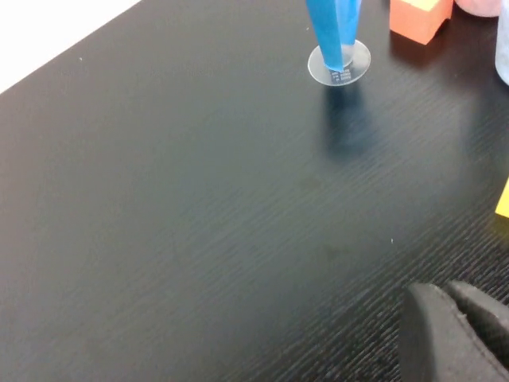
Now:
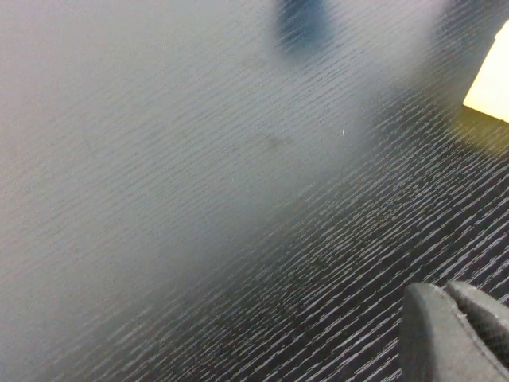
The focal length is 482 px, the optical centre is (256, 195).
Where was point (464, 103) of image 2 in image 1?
[496, 211]
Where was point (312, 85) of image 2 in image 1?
[361, 200]
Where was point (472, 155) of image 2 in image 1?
[507, 259]
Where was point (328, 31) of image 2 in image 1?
[371, 152]
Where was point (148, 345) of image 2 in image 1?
out of view
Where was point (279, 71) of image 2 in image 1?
[332, 189]
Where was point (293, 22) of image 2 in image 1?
[341, 146]
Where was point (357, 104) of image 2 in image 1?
[402, 216]
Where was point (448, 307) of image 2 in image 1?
on the gripper
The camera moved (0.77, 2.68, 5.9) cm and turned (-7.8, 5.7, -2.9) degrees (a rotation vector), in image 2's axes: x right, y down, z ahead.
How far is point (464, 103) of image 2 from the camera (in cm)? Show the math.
Same point in image 1: (496, 211)
Lens distortion: small
Without the rotation = (496, 211) rotated by (7.8, -5.7, 2.9) degrees = (440, 156)
Shift in y = 156 - 103 = 53 px
Pixels from centre = 156 - 195 = -39 px
Depth = (focal length × move down - pixels from centre × move ahead) / shift = (482 × 2.68 - (-39) × 5.9) / 53 = (1291.76 - (-230.1)) / 53 = 1521.86 / 53 = 28.7 cm
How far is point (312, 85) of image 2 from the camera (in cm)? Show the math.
Same point in image 1: (361, 200)
Lens distortion: small
Without the rotation = (361, 200) rotated by (7.8, -5.7, 2.9) degrees = (313, 139)
Shift in y = 139 - 85 = 54 px
Pixels from centre = 139 - 195 = -56 px
Depth = (focal length × move down - pixels from centre × move ahead) / shift = (482 × 2.68 - (-56) × 5.9) / 54 = (1291.76 - (-330.4)) / 54 = 1622.16 / 54 = 30.0 cm
